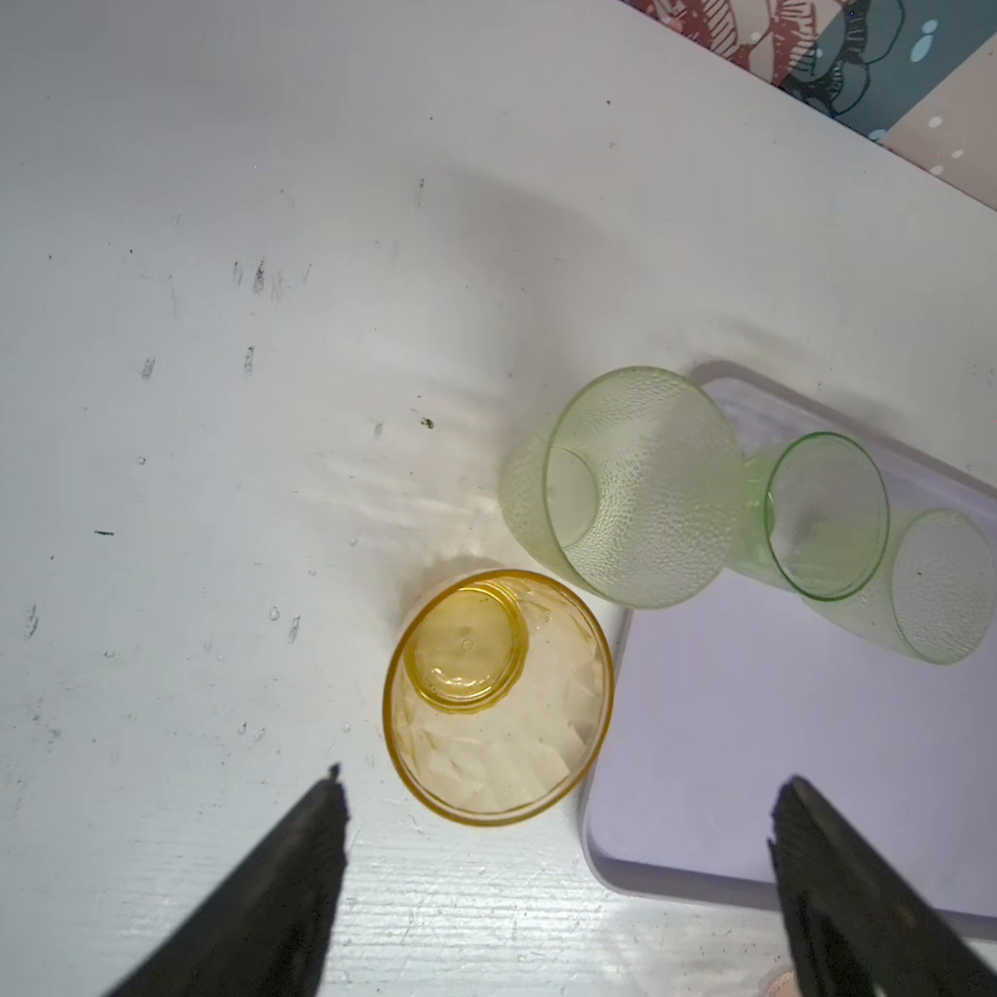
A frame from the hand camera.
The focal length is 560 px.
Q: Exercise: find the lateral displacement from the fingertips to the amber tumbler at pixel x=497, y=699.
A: 2.8 centimeters left
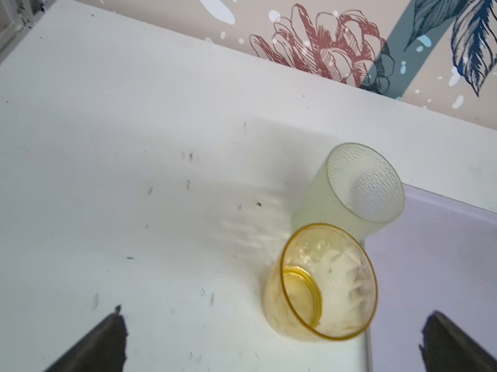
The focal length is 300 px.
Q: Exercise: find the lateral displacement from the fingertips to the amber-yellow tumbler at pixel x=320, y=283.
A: 5.1 centimeters right
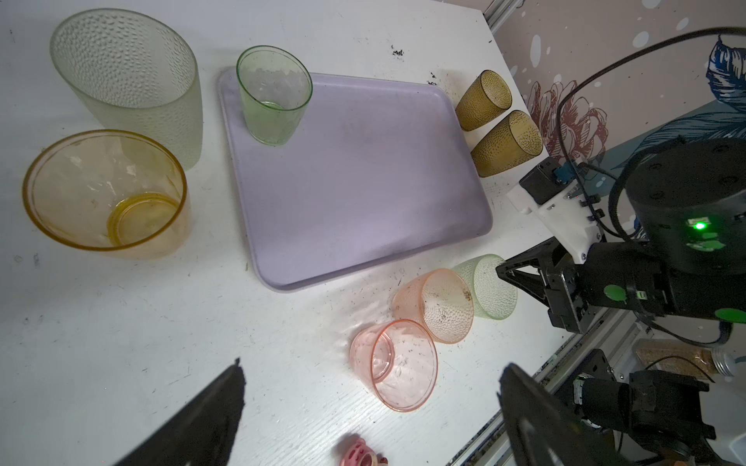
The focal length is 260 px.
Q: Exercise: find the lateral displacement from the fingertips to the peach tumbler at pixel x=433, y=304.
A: 8.3 centimeters right
